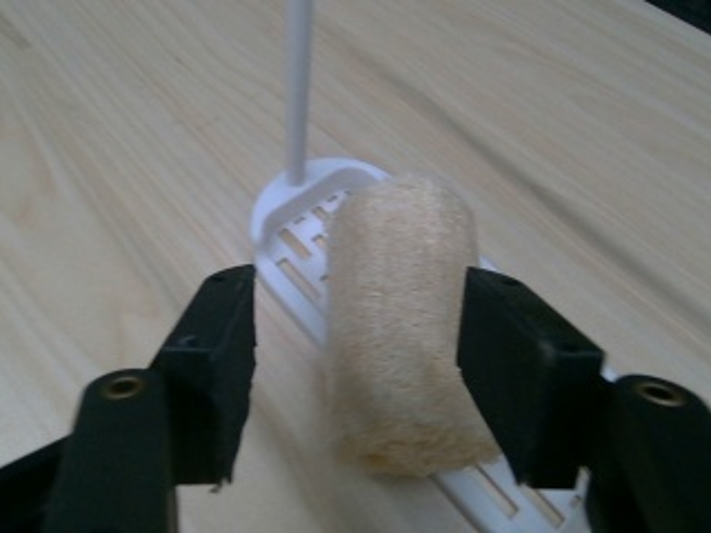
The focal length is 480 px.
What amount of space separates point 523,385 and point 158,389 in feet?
0.181

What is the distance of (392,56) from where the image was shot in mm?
263

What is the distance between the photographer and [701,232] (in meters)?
0.227

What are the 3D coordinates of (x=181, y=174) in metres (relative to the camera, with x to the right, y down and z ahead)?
(-0.077, -0.041, 0.207)

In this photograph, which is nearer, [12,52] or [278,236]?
[278,236]

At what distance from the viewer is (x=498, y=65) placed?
0.882 ft

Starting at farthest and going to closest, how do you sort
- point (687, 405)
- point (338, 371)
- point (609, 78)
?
point (609, 78) > point (338, 371) > point (687, 405)

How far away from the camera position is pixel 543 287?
0.202 m

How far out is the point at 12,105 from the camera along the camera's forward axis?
21.4 centimetres

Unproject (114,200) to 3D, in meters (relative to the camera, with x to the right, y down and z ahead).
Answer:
(-0.102, -0.028, 0.195)

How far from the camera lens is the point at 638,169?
0.241 meters

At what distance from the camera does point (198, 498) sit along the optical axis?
5.74 inches

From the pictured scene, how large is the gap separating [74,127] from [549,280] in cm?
22.1

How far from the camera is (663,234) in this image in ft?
0.734

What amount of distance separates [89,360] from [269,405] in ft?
0.215

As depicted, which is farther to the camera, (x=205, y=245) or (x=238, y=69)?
(x=238, y=69)

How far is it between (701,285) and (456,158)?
0.113 m

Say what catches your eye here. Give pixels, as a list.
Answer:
- white wire rack [307, 209]
